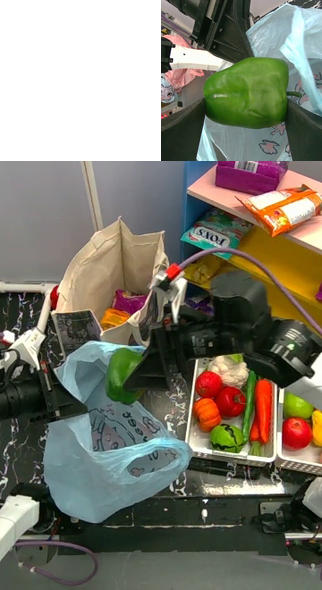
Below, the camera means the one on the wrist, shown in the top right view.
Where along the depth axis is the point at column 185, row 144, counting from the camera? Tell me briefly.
I'd estimate 0.09 metres.

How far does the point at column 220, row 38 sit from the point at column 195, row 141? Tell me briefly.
I get 0.15 metres.

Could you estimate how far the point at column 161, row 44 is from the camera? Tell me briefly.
The camera is 0.40 metres from the point at column 161, row 44.

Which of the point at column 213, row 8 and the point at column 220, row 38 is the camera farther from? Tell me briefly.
The farther one is the point at column 220, row 38.

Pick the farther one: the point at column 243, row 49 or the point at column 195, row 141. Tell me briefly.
The farther one is the point at column 243, row 49.

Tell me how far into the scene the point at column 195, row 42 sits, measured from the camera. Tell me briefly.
Roughly 0.20 metres.

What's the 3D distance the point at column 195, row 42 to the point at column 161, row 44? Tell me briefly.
Somewhere around 0.26 metres.

